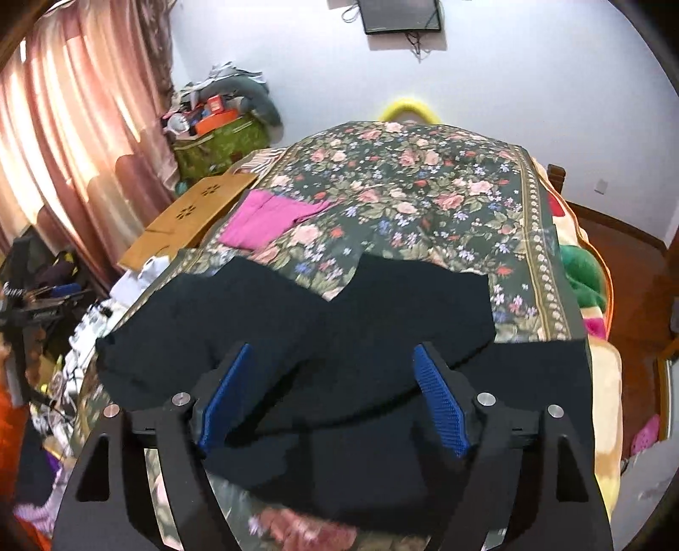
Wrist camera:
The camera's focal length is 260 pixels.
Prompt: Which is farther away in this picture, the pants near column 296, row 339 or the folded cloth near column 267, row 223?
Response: The folded cloth.

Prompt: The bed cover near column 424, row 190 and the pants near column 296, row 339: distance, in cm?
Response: Approx. 41.6 cm.

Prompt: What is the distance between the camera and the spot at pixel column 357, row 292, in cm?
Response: Approx. 29.5 cm.

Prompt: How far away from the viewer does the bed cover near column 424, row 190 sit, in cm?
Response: Approx. 49.7 cm.

